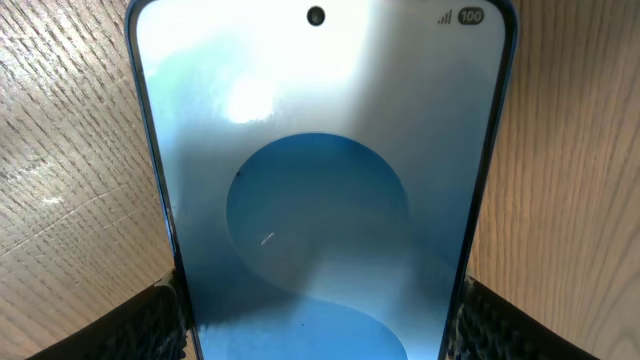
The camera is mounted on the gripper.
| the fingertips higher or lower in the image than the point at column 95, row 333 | higher |
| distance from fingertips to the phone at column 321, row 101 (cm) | 6 |
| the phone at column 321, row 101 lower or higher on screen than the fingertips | higher |
